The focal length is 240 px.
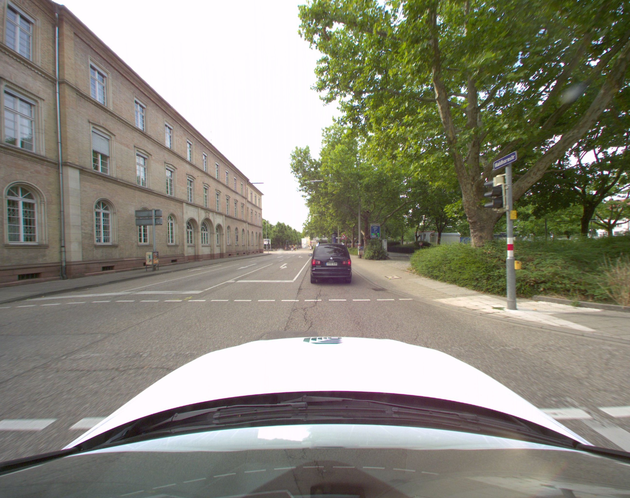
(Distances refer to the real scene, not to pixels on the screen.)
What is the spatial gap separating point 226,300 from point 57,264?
450 inches

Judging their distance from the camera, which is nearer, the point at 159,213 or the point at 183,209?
the point at 159,213

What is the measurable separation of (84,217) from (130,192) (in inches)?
152

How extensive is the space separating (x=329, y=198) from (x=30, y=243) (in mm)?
20497

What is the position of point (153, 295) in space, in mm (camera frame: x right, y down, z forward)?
(-5592, 1595, 7929)

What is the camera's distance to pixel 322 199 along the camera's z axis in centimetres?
2739

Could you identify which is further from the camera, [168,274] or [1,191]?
[168,274]

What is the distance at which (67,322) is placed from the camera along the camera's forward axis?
5152 millimetres

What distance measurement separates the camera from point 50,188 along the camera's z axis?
11712 millimetres

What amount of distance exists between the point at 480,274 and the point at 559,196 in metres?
12.6

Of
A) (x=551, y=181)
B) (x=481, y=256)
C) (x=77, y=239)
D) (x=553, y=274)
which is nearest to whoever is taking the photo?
(x=553, y=274)

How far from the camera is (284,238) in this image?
78.2 m

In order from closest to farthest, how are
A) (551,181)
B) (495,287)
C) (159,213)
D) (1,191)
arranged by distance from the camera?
(495,287) < (1,191) < (551,181) < (159,213)

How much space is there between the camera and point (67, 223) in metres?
12.2

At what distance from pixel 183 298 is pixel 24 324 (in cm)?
313

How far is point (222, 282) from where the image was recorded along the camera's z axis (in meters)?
10.6

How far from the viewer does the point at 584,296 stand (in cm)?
559

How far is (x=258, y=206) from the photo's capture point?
168 feet

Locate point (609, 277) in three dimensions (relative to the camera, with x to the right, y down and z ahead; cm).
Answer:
(658, 67, 535)

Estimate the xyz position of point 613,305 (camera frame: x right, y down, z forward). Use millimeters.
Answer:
(6342, 1239, 5085)

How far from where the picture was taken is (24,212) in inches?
427

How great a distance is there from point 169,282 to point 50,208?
7.28 m

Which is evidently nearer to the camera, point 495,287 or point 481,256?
point 495,287
